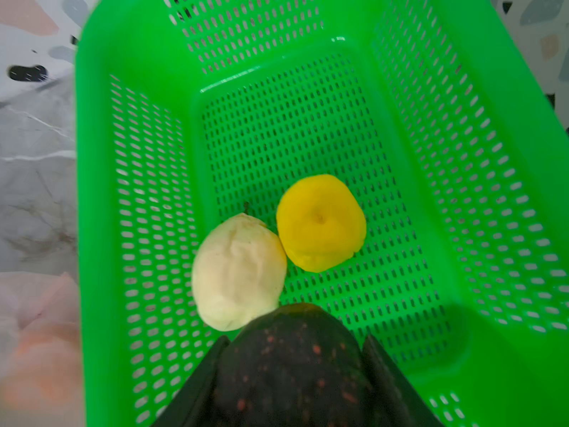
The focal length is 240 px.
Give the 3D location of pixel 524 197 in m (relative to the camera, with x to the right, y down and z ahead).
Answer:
(0.124, -0.008, 0.117)

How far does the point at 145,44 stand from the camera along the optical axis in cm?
21.3

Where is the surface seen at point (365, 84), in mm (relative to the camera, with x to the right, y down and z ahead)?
(80, -118, 228)

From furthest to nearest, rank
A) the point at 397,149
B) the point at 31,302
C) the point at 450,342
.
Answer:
the point at 31,302
the point at 397,149
the point at 450,342

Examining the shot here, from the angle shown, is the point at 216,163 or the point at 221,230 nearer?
the point at 221,230

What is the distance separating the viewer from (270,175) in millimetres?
233

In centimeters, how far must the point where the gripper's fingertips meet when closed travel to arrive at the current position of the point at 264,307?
7.2

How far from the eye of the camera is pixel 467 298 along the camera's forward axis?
172 millimetres

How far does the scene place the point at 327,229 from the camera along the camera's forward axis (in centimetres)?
15.1

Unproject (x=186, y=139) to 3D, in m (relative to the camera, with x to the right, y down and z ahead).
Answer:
(-0.100, -0.071, 0.249)

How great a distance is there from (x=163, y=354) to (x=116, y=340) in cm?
3.2

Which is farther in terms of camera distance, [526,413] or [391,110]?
[391,110]

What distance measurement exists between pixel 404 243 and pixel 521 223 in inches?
3.15

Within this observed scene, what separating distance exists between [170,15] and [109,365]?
24.7cm

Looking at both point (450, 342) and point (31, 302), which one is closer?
point (450, 342)

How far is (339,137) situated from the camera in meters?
0.225

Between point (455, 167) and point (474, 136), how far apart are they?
2.5 centimetres

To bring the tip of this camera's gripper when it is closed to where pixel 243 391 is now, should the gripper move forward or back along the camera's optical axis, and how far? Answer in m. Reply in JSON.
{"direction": "back", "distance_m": 0.031}

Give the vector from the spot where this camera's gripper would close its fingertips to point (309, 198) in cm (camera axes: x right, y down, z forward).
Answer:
(1.3, -5.9, 6.1)

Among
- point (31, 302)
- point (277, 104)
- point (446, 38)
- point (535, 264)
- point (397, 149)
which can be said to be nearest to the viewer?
point (535, 264)

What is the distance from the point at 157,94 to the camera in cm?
23.0

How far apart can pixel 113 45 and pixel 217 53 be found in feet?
0.282

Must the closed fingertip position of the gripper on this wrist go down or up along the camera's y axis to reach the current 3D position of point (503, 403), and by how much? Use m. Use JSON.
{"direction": "down", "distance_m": 0.056}

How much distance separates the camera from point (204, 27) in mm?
221

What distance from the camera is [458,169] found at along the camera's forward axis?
15.7 centimetres

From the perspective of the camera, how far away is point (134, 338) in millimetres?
148

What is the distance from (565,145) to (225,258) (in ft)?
0.608
